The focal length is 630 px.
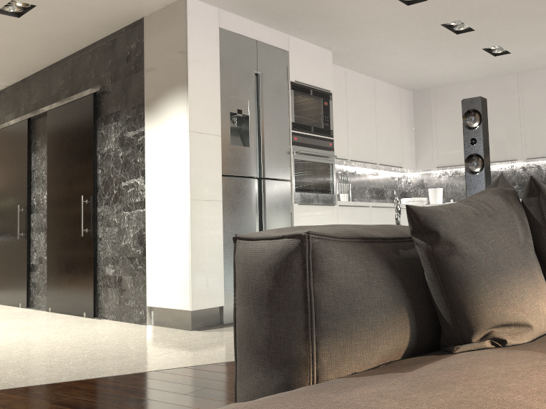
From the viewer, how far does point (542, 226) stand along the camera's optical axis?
1514 millimetres

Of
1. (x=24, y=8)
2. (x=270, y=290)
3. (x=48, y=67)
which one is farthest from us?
(x=48, y=67)

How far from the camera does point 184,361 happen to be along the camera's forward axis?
11.7 feet

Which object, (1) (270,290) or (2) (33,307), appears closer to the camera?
(1) (270,290)

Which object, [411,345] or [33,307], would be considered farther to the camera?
[33,307]

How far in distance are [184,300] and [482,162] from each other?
2686 millimetres

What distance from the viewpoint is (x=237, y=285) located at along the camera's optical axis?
144 cm

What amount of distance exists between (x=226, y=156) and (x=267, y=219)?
67 centimetres

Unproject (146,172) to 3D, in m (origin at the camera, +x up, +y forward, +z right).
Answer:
(0.26, 5.17, -1.01)

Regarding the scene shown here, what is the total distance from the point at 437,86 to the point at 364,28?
8.34 feet

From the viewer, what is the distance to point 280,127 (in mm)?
5544

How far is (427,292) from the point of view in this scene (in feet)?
4.62

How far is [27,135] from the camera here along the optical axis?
6978mm

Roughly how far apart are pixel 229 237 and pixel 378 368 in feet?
12.3

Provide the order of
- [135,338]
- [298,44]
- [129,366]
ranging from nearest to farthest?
[129,366] < [135,338] < [298,44]

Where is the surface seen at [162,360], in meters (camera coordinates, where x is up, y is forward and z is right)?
(-0.87, 3.62, -0.61)

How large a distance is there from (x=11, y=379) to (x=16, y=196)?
4242 millimetres

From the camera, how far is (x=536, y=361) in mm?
1112

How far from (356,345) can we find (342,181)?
5.68m

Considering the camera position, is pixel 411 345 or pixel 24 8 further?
pixel 24 8

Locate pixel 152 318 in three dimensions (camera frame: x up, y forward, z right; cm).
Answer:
(-90, 511, -94)

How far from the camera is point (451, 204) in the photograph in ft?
4.66

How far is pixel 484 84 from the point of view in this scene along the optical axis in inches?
292
